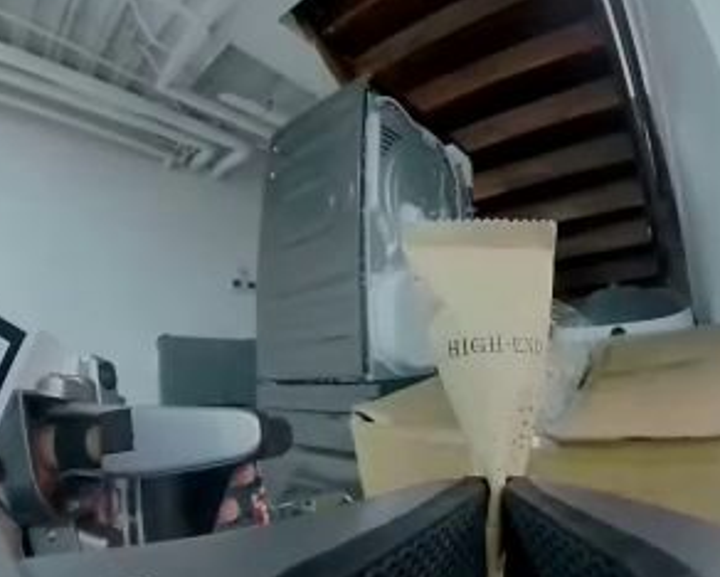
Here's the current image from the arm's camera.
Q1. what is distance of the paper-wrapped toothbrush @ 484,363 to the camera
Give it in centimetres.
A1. 10.0

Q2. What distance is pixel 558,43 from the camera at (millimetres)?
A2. 1238

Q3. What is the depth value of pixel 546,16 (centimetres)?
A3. 119.9

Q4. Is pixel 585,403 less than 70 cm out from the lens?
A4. yes

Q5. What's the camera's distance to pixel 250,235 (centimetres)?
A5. 280.6

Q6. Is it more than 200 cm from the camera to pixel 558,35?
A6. no

